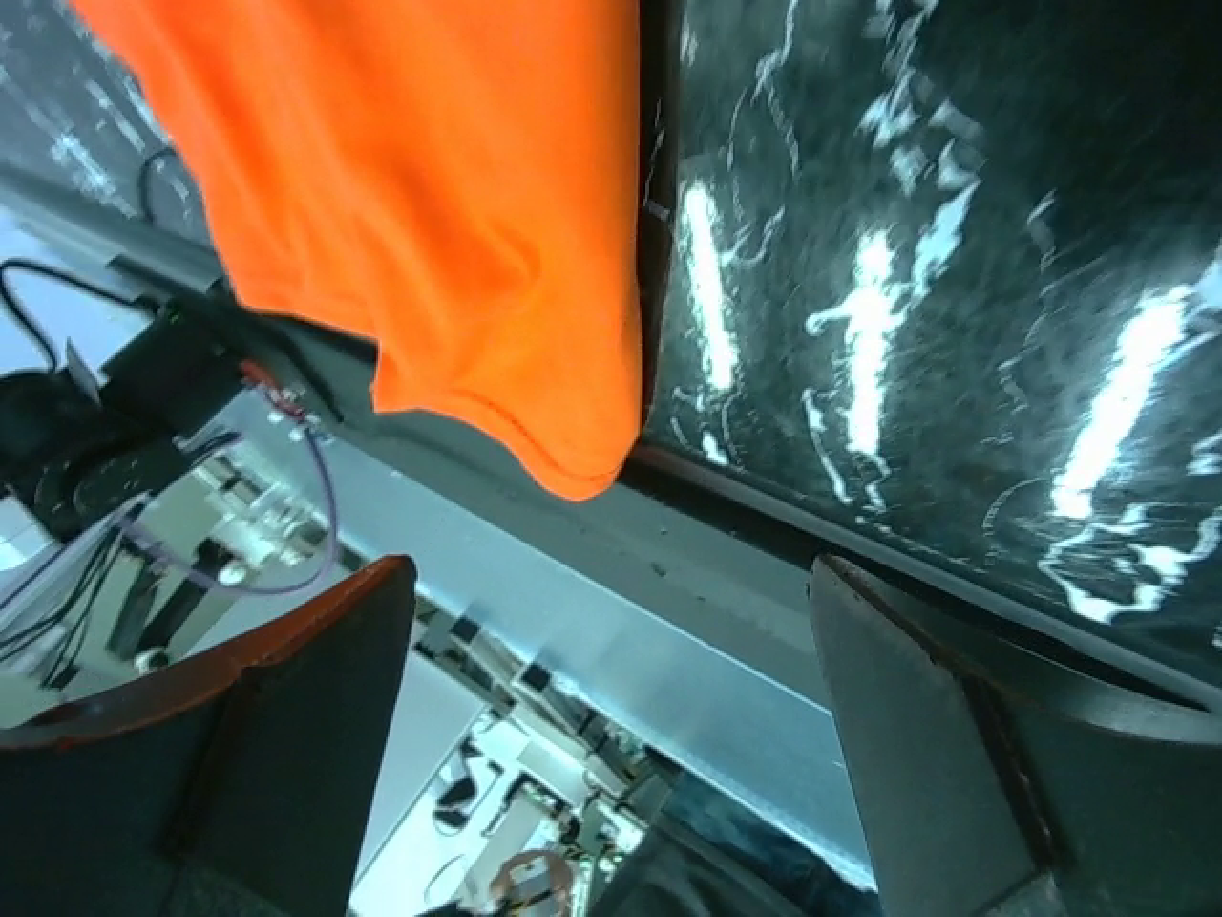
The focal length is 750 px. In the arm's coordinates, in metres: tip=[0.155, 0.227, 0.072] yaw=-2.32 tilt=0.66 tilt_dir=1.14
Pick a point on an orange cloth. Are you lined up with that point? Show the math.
Orange cloth: at (413, 167)
Going straight down, the gripper lands at: (774, 352)
Gap right in the image ~ -0.094 m
Gap up in the image ~ 0.019 m
Image right, in the arm's axes = (cos(yaw), sin(yaw)) = (cos(-2.32), sin(-2.32)) = (-0.681, -0.732)
Image up, in the arm's axes = (-sin(yaw), cos(yaw)) = (0.732, -0.681)
Move = gap right * image right + gap up * image up = -0.094 * (-0.681, -0.732) + 0.019 * (0.732, -0.681) = (0.078, 0.056) m
New position = tip + move = (0.155, 0.227) + (0.078, 0.056) = (0.233, 0.283) m
Length of the move = sqrt(0.078**2 + 0.056**2) = 0.096 m
Lined up (within 0.02 m)? 0.096 >= 0.02, so no
